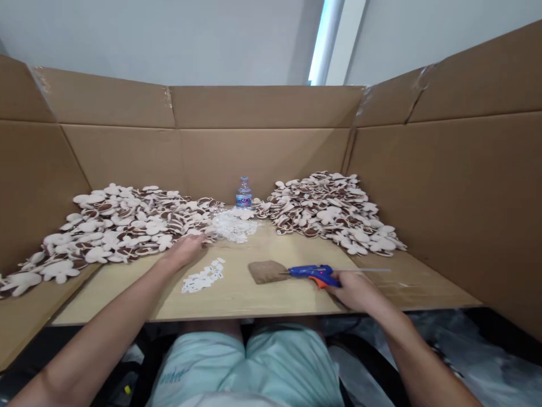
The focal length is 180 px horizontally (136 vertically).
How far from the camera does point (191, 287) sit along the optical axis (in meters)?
0.367

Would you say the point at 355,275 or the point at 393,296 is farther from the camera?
the point at 393,296

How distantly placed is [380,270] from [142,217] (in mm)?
745

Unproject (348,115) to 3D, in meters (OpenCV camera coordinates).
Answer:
(0.294, -0.456, 0.758)

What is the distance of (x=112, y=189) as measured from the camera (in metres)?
0.572

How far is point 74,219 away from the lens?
0.451 meters

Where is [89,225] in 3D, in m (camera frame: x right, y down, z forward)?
(-0.555, 0.094, 0.454)

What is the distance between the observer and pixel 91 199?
0.498m

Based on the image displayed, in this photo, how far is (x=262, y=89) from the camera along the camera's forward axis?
633mm

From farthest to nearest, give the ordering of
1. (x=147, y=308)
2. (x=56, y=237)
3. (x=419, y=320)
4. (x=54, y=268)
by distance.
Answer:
(x=419, y=320)
(x=56, y=237)
(x=54, y=268)
(x=147, y=308)

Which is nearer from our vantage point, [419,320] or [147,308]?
[147,308]

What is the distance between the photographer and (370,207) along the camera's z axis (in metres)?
0.688

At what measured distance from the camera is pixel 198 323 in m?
0.416

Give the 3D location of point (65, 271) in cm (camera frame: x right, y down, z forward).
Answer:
(-46.7, 20.9, 32.8)

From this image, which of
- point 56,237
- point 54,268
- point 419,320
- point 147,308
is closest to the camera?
point 147,308

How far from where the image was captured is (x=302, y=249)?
1.809 ft

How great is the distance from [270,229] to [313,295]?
297mm

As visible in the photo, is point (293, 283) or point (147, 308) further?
point (293, 283)

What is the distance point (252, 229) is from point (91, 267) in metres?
0.462

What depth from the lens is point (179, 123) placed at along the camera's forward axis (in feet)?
2.087

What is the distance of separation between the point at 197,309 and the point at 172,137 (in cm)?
73.8

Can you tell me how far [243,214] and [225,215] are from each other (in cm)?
7.2

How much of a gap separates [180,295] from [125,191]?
0.533m
